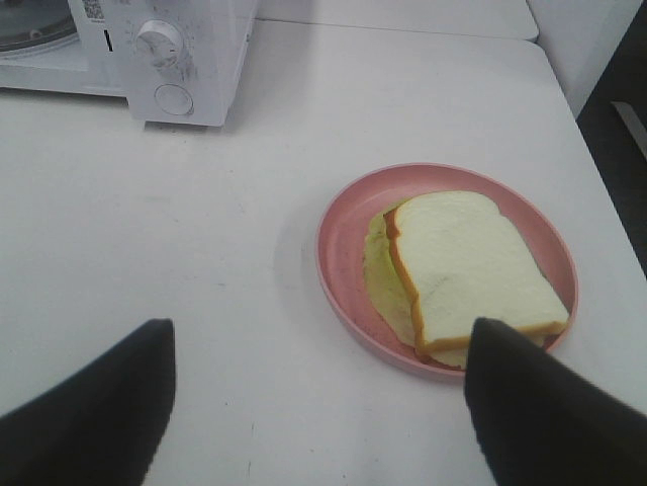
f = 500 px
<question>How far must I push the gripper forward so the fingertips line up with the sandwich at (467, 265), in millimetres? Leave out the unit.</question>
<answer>236</answer>
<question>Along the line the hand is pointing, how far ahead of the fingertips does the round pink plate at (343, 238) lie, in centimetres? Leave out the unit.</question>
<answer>30.6</answer>
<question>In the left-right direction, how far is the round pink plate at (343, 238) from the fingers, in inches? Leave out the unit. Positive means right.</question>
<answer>0.9</answer>
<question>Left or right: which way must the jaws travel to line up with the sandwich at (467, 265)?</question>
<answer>right</answer>
